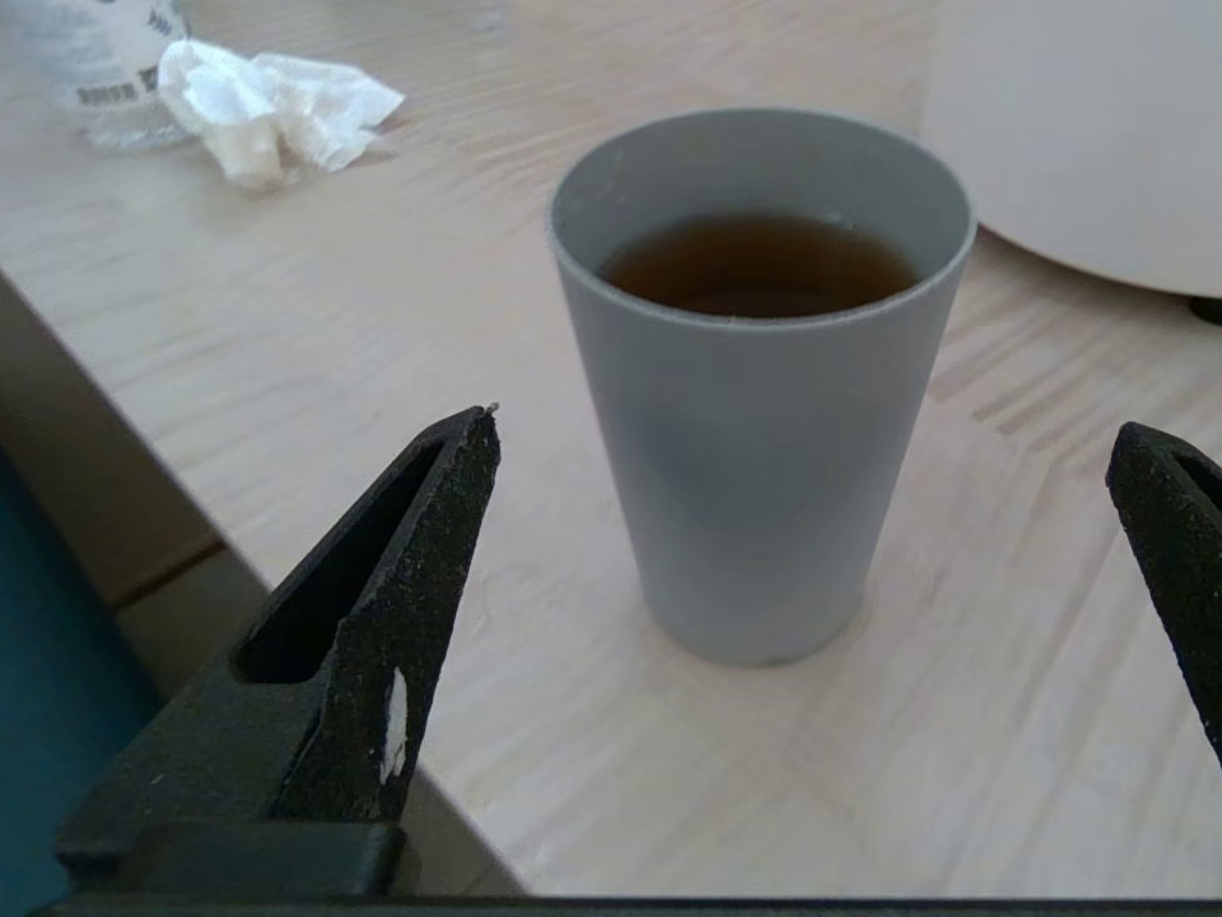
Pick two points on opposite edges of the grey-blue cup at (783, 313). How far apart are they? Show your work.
Real size ≈ 12.4 cm
Opposite edges: (730, 110), (861, 605)
Size in pixels = sqrt((861 - 730)^2 + (605 - 110)^2) = 512 px
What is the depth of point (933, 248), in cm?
16.9
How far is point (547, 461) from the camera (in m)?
0.268
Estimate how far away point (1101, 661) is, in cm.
21.1
